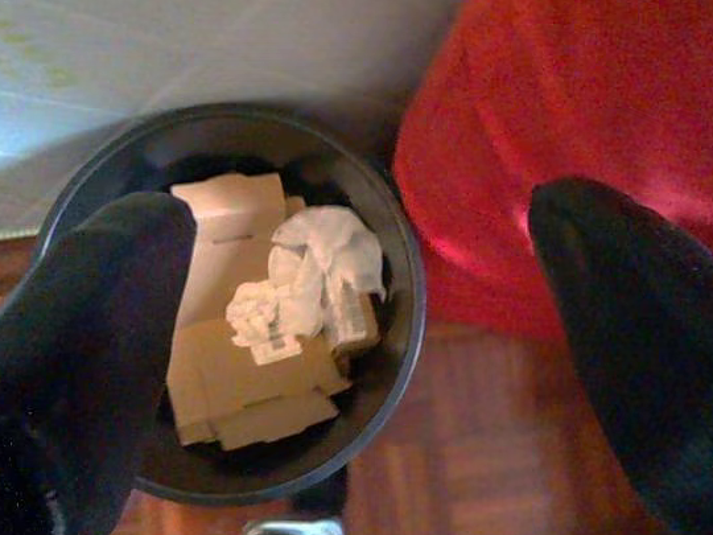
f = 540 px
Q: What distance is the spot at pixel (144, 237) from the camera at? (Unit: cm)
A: about 7.9 centimetres
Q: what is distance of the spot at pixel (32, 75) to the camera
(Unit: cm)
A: about 31.3 centimetres
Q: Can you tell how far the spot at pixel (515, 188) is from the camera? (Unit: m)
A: about 0.252 metres
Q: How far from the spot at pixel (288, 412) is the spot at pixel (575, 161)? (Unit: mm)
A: about 360 millimetres
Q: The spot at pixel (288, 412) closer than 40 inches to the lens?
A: yep
